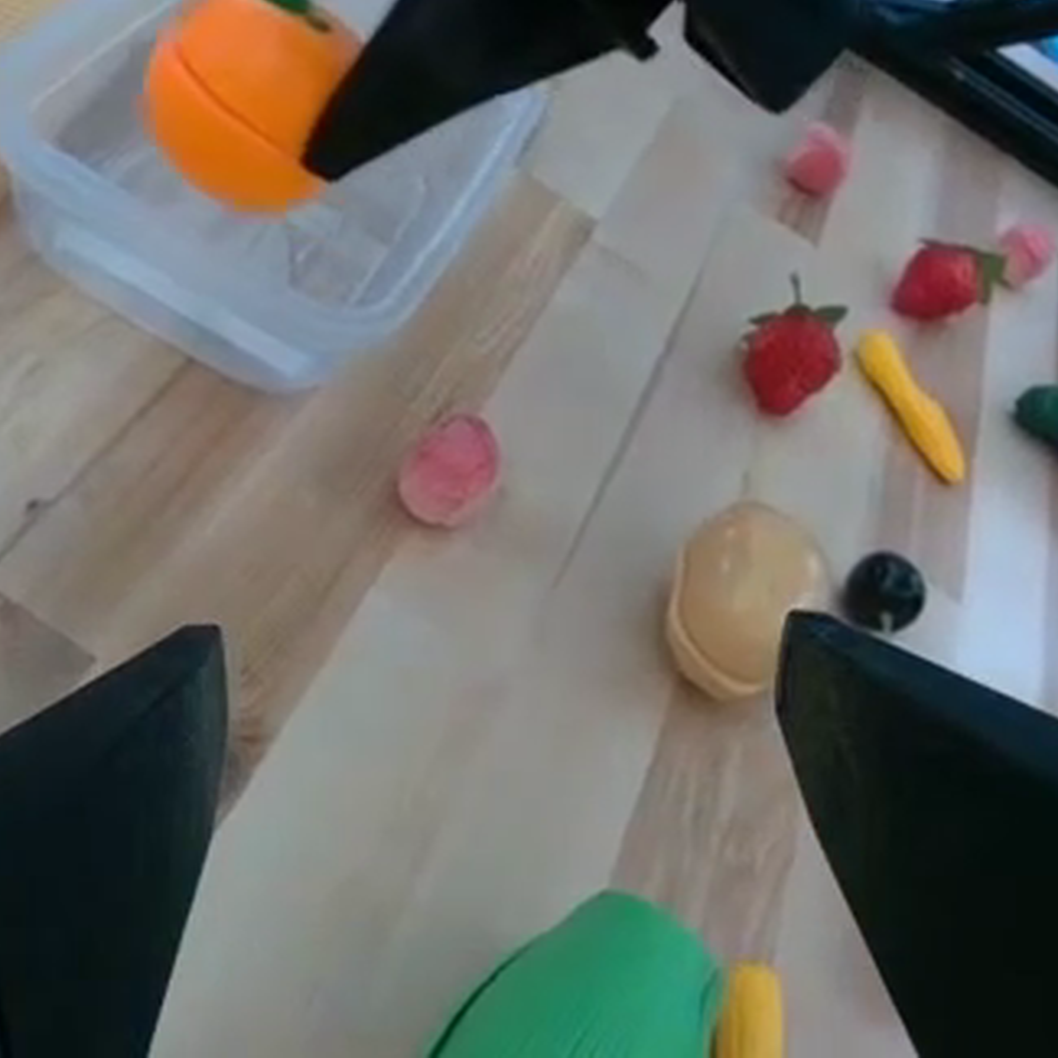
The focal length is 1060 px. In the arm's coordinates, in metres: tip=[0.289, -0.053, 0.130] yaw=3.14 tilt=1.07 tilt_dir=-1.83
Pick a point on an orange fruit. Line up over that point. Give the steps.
Orange fruit: at (255, 53)
Going straight down, the gripper lands at: (163, 968)
Offset right in the picture: about -0.026 m (measured parallel to the ground, though from here the point appears right of the landing spot)
Offset up in the picture: about 0.165 m
Picture right, in the arm's axes = (cos(yaw), sin(yaw)) = (cos(3.14), sin(3.14)) = (-1.000, 0.002)
Picture up, in the arm's axes = (-sin(yaw), cos(yaw)) = (-0.002, -1.000)
Move = offset right * picture right + offset up * picture up = -0.026 * (-1.000, 0.002) + 0.165 * (-0.002, -1.000) = (0.026, -0.165) m
Target = tip + move = (0.289, -0.053) + (0.026, -0.165) = (0.315, -0.218) m
Distance to move = sqrt(0.026^2 + (-0.165)^2) = 0.167 m
Lined up already (within 0.02 m)? 0.167 >= 0.02, so no
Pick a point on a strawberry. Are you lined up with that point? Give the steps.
Strawberry: at (792, 346)
Going straight down, the gripper lands at: (163, 968)
Offset right in the picture: about 0.186 m
Offset up in the picture: about 0.213 m
Picture right, in the arm's axes = (cos(yaw), sin(yaw)) = (cos(3.14), sin(3.14)) = (-1.000, 0.002)
Picture up, in the arm's axes = (-sin(yaw), cos(yaw)) = (-0.002, -1.000)
Move = offset right * picture right + offset up * picture up = 0.186 * (-1.000, 0.002) + 0.213 * (-0.002, -1.000) = (-0.186, -0.213) m
Target = tip + move = (0.289, -0.053) + (-0.186, -0.213) = (0.103, -0.266) m
Distance to move = sqrt((-0.186)^2 + (-0.213)^2) = 0.283 m
Lined up (within 0.02 m)? 0.283 >= 0.02, so no
